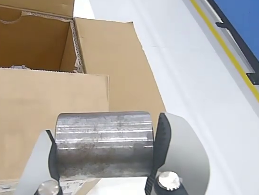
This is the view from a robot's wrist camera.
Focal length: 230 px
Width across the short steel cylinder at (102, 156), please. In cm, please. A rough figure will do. 3
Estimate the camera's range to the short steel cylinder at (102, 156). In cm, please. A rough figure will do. 11
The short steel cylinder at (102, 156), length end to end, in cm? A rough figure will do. 5
